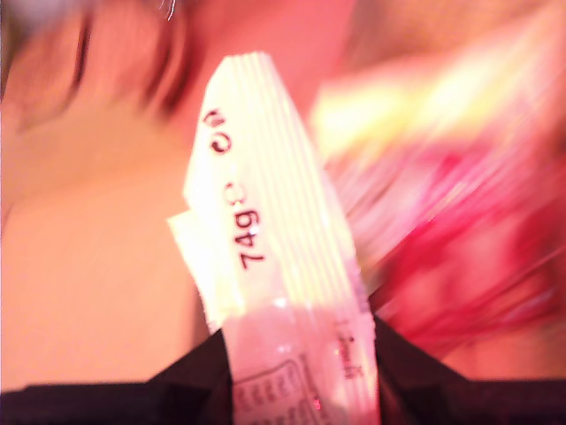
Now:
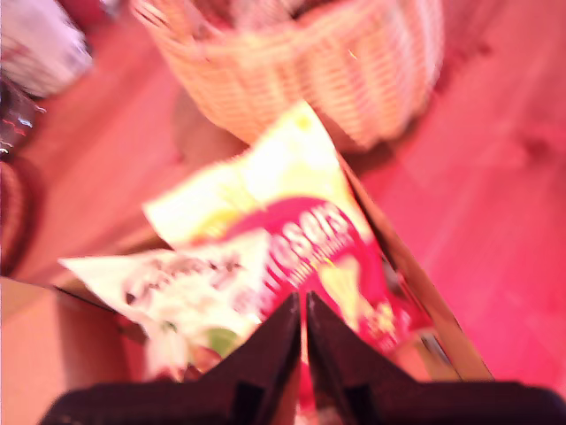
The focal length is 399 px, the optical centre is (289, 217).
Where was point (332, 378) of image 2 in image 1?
on the gripper
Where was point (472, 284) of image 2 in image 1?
out of view
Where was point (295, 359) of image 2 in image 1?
on the gripper
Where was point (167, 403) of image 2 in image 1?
on the gripper
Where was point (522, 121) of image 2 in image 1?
out of view
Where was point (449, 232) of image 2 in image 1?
out of view
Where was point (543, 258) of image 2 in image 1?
out of view
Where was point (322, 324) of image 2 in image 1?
on the gripper
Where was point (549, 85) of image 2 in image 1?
out of view
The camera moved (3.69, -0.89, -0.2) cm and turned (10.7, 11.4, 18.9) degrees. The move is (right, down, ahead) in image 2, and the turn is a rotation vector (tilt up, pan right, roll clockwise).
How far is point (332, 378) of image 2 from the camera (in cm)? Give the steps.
Match in image 1: it moves with the camera, so can't triangulate
Depth ≈ 8.5 cm
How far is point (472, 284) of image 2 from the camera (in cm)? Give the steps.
Match in image 1: out of view, so can't triangulate
Depth ≈ 25.4 cm
